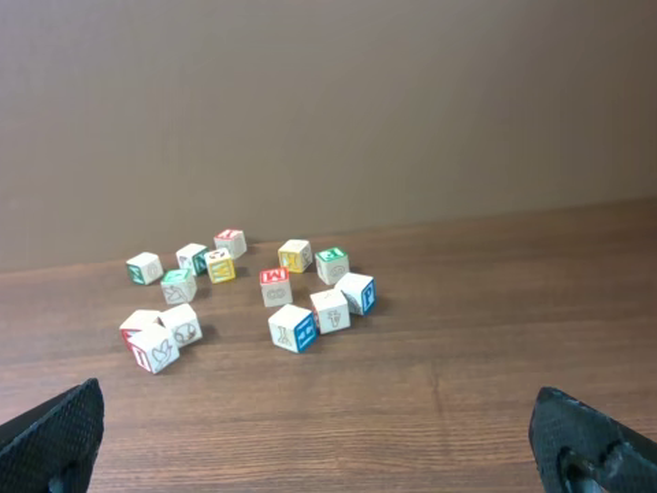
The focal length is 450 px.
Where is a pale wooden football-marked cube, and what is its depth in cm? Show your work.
Location: (292, 321)
Opposite edges: (268, 320), (316, 336)
Span in the image = √((316 − 268)² + (336 − 320)²) = 51 px
True span ≈ 4.7 cm
Depth = focal length × true span ÷ span in the image = 450 × 4.7 ÷ 51 = 41.5 cm
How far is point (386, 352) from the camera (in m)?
0.393
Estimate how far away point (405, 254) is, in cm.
55.4
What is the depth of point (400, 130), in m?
0.575
